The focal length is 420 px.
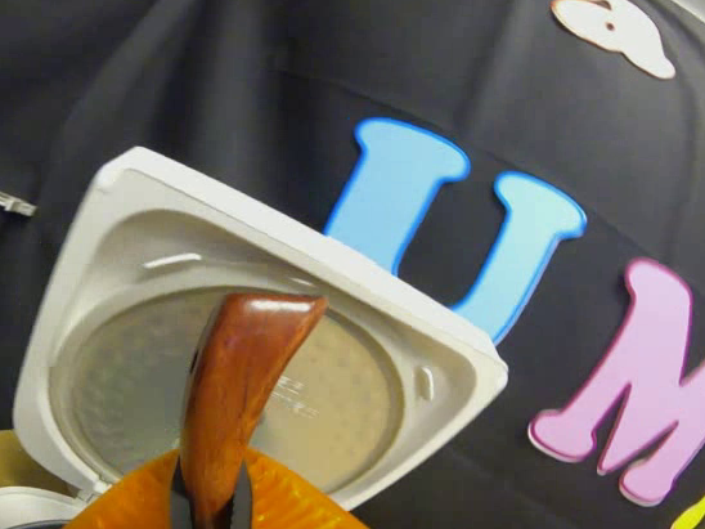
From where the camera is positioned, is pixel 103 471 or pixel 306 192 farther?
pixel 306 192

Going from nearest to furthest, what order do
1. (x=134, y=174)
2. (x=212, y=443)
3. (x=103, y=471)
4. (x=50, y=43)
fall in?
(x=212, y=443)
(x=134, y=174)
(x=103, y=471)
(x=50, y=43)

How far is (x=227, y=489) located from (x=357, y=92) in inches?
22.39

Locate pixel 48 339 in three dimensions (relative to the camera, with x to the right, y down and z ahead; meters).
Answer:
(-0.138, 0.041, 0.150)

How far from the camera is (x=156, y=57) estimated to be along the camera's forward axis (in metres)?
0.525

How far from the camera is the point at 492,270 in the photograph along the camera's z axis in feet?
1.698

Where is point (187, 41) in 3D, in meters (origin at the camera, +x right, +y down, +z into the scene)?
(-0.230, -0.408, 0.531)

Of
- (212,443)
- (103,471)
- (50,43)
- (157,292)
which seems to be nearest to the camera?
(212,443)

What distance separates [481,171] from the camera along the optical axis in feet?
1.747

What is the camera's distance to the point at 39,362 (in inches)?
6.02

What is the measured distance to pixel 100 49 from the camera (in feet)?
1.714

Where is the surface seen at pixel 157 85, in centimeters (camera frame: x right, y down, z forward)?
(-27.8, -32.0, 52.9)

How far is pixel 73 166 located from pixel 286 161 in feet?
1.116

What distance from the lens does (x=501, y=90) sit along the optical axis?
537mm

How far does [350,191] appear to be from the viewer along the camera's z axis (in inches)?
21.37

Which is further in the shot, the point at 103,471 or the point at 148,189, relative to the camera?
the point at 103,471

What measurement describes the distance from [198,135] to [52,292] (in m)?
0.453

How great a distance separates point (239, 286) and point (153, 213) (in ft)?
0.162

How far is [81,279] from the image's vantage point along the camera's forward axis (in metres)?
0.145

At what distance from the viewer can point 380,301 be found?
172 mm

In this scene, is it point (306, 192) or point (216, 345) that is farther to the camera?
point (306, 192)

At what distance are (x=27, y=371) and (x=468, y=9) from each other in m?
0.763

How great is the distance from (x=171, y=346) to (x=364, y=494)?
15.6 centimetres
